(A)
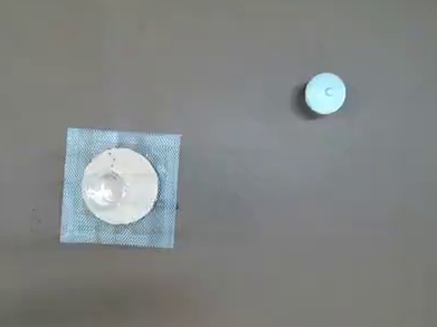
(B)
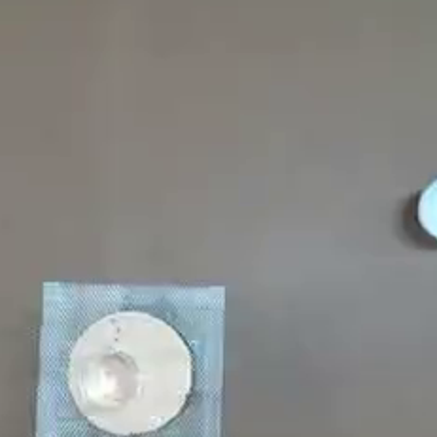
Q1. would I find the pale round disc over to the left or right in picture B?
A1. Left.

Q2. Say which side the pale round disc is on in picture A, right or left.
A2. Left.

